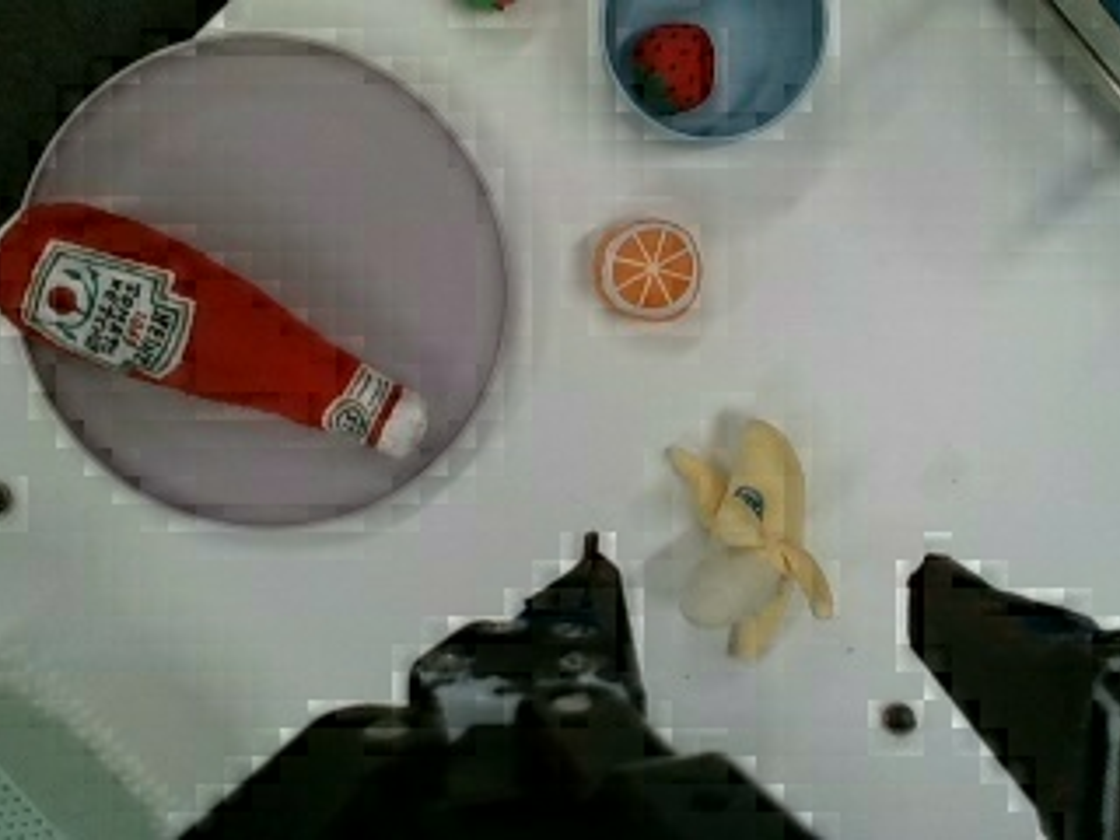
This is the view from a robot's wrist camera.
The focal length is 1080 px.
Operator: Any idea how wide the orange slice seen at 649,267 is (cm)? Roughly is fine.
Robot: 5 cm
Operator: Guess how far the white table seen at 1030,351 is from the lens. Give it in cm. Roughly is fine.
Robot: 56 cm
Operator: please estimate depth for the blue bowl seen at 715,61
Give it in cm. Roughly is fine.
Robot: 56 cm
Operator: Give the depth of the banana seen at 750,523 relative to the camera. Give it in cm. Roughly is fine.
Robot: 54 cm
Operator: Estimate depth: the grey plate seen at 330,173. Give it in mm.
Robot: 572 mm
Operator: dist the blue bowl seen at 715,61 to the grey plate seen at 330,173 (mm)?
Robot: 210 mm
